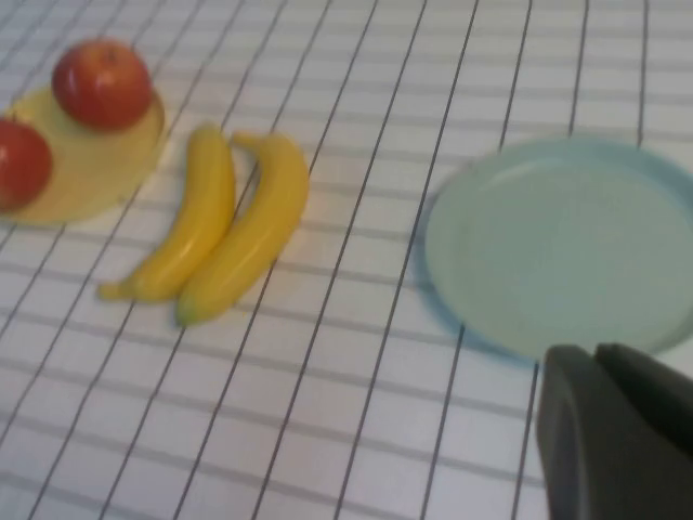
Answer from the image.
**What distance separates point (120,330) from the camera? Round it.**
About 50 cm from the camera.

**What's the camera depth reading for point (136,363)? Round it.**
About 48 cm.

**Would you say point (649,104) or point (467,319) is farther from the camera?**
The farther one is point (649,104).

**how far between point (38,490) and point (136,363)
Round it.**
It comes to 10 cm.

